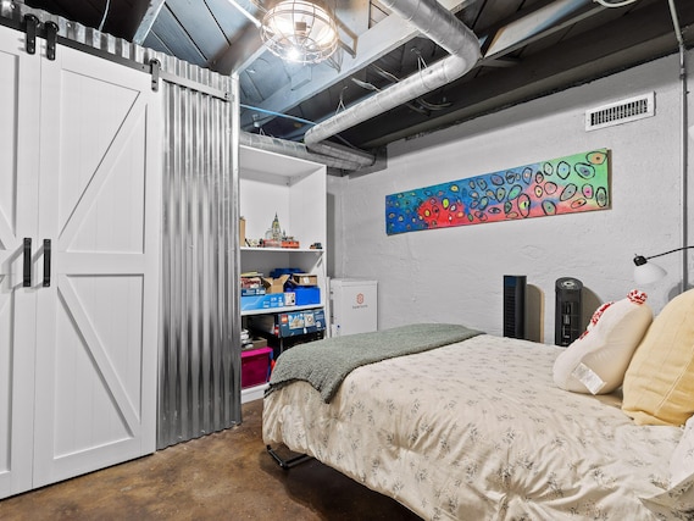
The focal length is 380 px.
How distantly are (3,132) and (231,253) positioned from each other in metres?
1.35

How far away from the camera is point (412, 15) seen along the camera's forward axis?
70.6 inches

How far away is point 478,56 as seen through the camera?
7.30ft

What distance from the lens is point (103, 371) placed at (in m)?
2.05

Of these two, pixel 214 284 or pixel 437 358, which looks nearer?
pixel 437 358

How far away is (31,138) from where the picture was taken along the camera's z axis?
1.84 m

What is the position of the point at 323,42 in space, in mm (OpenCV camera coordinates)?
(-129, -1185, 2034)

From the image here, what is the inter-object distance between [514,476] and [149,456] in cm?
204

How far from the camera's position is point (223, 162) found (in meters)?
2.61

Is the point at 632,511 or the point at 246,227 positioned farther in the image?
the point at 246,227

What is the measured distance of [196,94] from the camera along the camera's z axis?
2.49m

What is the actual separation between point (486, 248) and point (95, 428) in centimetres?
298

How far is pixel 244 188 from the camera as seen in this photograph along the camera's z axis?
11.8 feet

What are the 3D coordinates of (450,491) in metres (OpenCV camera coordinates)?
(0.36, 0.80, 1.31)

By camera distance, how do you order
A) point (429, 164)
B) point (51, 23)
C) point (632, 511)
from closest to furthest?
point (632, 511), point (51, 23), point (429, 164)

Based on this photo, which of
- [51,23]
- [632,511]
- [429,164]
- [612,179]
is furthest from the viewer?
[429,164]

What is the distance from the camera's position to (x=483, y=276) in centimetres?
317

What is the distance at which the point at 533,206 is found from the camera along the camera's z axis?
287 centimetres

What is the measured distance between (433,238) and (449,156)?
0.74 meters

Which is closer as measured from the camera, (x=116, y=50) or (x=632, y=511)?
(x=632, y=511)

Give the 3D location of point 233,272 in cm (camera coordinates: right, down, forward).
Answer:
(-81, 9, 265)

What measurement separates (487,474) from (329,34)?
7.03 ft

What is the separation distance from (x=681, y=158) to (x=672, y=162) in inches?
1.8
